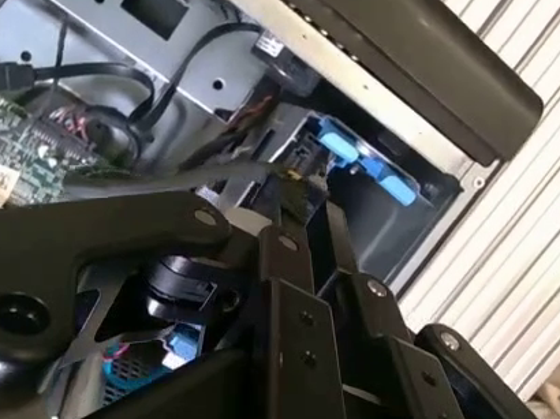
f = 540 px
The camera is 35.1 centimeters above the table.
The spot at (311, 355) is 28.1 centimeters above the table.
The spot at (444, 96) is 16.4 centimeters above the table.
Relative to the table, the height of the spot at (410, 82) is 16.3 centimeters.
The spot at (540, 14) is 0.0 centimeters above the table.
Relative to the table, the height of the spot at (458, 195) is 16.2 centimeters.
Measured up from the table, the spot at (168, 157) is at 0.0 centimeters.
